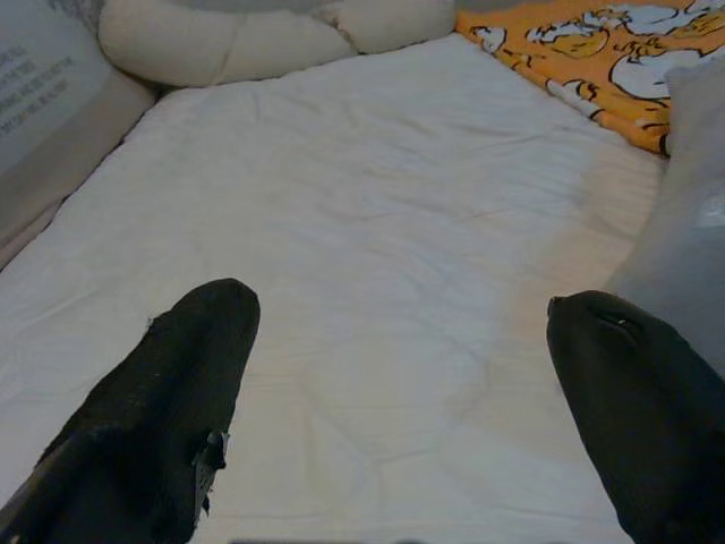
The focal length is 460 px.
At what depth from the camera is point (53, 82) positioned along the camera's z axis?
698 millimetres

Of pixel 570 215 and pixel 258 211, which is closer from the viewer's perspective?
pixel 570 215

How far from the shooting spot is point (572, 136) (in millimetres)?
569

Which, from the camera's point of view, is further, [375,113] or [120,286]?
[375,113]

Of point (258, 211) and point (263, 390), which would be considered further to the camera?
point (258, 211)

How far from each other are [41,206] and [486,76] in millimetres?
697

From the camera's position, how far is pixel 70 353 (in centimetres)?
40.2

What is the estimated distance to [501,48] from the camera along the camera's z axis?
0.842 metres

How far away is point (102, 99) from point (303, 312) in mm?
657

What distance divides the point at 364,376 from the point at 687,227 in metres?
0.220

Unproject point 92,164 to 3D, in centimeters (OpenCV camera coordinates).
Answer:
(-43.2, -17.3, 72.7)

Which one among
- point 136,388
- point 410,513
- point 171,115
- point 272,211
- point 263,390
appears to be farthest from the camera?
point 171,115

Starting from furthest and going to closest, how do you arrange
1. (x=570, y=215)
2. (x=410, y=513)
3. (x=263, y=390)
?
1. (x=570, y=215)
2. (x=263, y=390)
3. (x=410, y=513)

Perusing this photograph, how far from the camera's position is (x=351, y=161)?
2.018 feet

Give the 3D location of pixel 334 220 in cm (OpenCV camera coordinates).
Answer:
(-3.4, -5.9, 50.9)

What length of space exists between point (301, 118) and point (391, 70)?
0.224 meters

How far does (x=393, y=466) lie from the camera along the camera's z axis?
0.282 meters

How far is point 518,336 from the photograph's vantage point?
1.133 feet

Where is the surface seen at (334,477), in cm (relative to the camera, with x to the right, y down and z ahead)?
(-1.9, 12.4, 28.2)

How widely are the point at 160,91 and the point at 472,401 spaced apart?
3.251 feet

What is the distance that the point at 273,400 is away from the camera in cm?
33.3

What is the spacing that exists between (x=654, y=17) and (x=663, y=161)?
520 mm

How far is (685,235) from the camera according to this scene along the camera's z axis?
241mm
